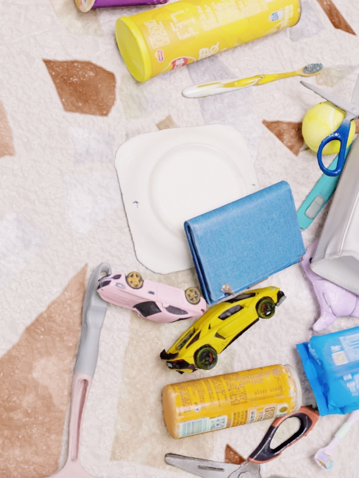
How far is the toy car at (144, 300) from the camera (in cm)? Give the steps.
Edges: (97, 283), (204, 312)
Physical size across the line of sight ~ 11.6 cm
Size in the image = sqrt((204 - 97)**2 + (312 - 283)**2) = 111 px
Focal length ~ 610 px
Distance from the camera = focal length * physical size / size in the image = 610 * 11.6 / 111 = 63.7 cm
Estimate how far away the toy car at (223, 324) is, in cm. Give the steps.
Edges: (173, 370), (273, 286)
Physical size across the line of sight ~ 14.4 cm
Size in the image = sqrt((273 - 173)**2 + (370 - 286)**2) = 131 px
Distance from the camera = focal length * physical size / size in the image = 610 * 14.4 / 131 = 67.1 cm
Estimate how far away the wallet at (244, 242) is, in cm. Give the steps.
Edges: (193, 265), (297, 221)
Physical size across the line of sight ~ 12.6 cm
Size in the image = sqrt((297 - 193)**2 + (265 - 221)**2) = 113 px
Distance from the camera = focal length * physical size / size in the image = 610 * 12.6 / 113 = 68.0 cm
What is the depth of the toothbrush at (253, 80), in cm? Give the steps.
Edges: (181, 95), (323, 66)
Physical size across the line of sight ~ 17.7 cm
Size in the image = sqrt((323 - 181)**2 + (95 - 66)**2) = 145 px
Distance from the camera = focal length * physical size / size in the image = 610 * 17.7 / 145 = 74.5 cm
